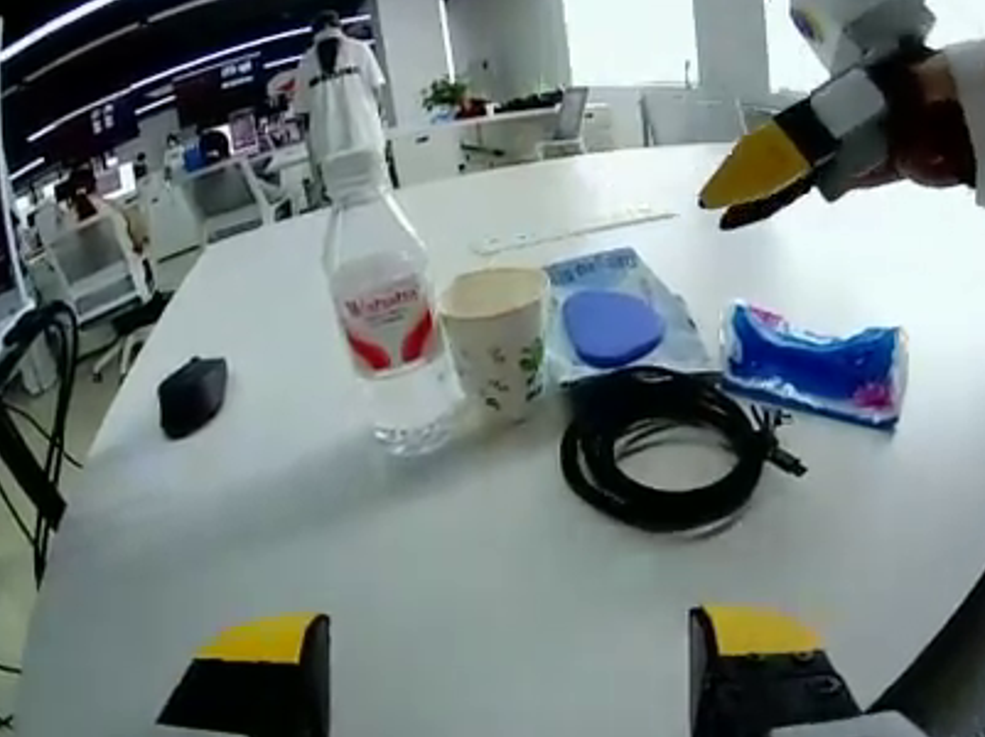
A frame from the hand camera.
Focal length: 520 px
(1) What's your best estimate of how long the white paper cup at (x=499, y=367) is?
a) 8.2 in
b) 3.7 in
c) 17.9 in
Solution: b
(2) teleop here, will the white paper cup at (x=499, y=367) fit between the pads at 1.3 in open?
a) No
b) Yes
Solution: a
